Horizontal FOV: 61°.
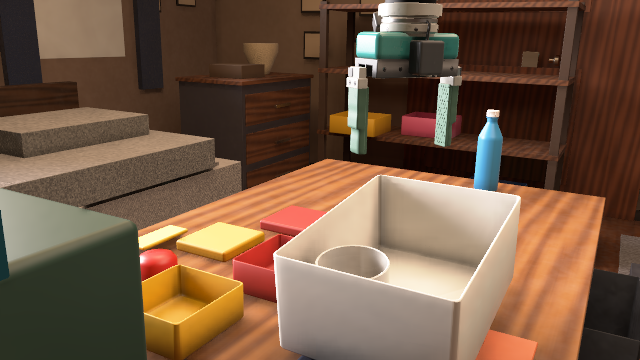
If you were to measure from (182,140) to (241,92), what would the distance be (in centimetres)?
91.2

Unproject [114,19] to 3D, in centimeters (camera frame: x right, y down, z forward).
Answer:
(-147.8, -115.4, 389.0)

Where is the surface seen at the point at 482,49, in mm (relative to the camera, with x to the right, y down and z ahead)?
(1126, -904, 3748)

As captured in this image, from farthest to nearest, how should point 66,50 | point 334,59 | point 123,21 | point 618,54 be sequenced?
point 334,59, point 123,21, point 66,50, point 618,54

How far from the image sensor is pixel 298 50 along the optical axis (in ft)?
14.727

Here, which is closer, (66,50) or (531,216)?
(531,216)

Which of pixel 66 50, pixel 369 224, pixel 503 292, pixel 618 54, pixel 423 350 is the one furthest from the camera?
pixel 66 50

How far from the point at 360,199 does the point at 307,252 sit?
6.12 inches

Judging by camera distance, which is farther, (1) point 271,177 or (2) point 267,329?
(1) point 271,177

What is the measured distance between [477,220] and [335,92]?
368.7 centimetres

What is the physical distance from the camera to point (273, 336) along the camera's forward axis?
74.9 centimetres

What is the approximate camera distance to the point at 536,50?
11.751 ft

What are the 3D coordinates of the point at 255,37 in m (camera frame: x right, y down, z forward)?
(-0.557, -1.230, 4.668)

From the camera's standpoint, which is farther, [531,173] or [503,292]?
[531,173]

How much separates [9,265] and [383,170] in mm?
1339

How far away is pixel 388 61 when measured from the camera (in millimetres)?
576

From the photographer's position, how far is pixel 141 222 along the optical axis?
7.505ft

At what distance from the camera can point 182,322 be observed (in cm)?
67.6

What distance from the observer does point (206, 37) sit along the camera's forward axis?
4761 mm

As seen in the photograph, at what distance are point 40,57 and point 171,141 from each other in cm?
156.3

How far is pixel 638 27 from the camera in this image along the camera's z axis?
327.8 cm

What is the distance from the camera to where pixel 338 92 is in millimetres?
4391

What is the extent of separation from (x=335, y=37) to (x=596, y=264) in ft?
8.301
